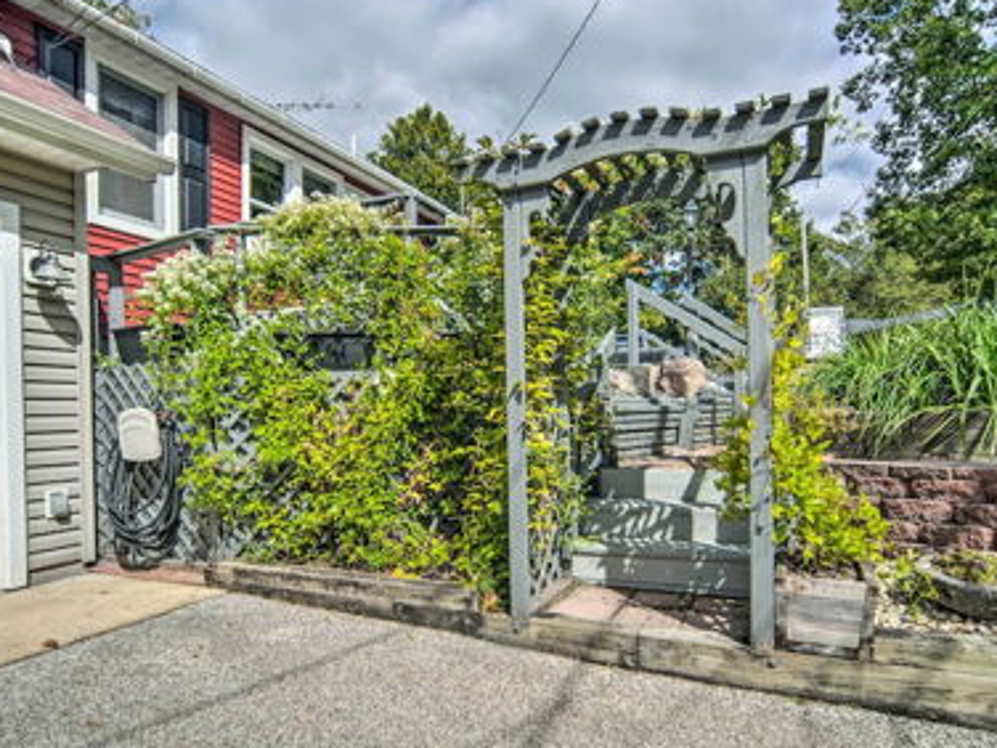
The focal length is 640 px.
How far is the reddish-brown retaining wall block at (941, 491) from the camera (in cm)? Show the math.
Opposite edges: (912, 491), (976, 491)
True size ≈ 33.0 cm
Size in pixels = 976 - 912 = 64 px
Distance from the camera = focal length × true size / size in pixels = 640 × 33.0 / 64 = 330.0 cm
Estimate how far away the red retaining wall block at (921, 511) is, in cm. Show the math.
Opposite edges: (881, 509), (952, 511)
True size ≈ 37.0 cm
Size in pixels = √((952 - 881)² + (511 - 509)²) = 71 px
Distance from the camera = focal length × true size / size in pixels = 640 × 37.0 / 71 = 333.5 cm
